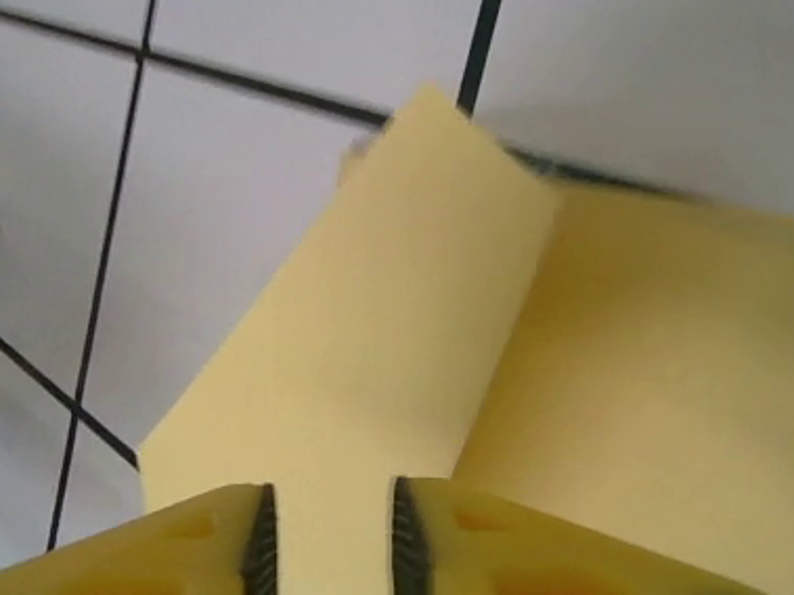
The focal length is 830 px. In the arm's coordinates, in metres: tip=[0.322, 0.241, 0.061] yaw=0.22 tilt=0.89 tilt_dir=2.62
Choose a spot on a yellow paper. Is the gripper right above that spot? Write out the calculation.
Yellow paper: at (363, 388)
Where the gripper would land: (565, 450)
Error right in the image ≈ -0.020 m
Error up in the image ≈ 0.012 m
Image right, in the arm's axes = (cos(yaw), sin(yaw)) = (cos(0.22), sin(0.22)) = (0.976, 0.218)
Image up, in the arm's axes = (-sin(yaw), cos(yaw)) = (-0.218, 0.976)
Move = error right × image right + error up × image up = -0.020 × (0.976, 0.218) + 0.012 × (-0.218, 0.976) = (-0.022, 0.007) m
Goal = tip + move = (0.322, 0.241) + (-0.022, 0.007) = (0.300, 0.248) m
Distance to move = √((-0.022)² + 0.007²) = 0.023 m
Lined up (within 0.02 m)? 0.023 ≥ 0.02, so no
